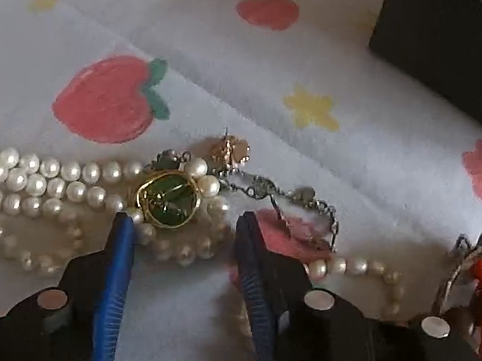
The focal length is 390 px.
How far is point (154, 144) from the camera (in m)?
0.153
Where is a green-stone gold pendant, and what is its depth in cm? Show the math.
Position in the image: (167, 198)
Endpoints: (143, 216), (195, 184)
Size in the image = √((195 - 143)² + (216 - 184)²) = 61 px
True size ≈ 2.0 cm
Depth = focal length × true size / size in the image = 390 × 2.0 / 61 = 12.8 cm
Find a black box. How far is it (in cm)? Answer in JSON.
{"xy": [474, 17], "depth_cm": 12.5}
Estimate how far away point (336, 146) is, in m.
0.149
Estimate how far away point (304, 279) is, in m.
0.086
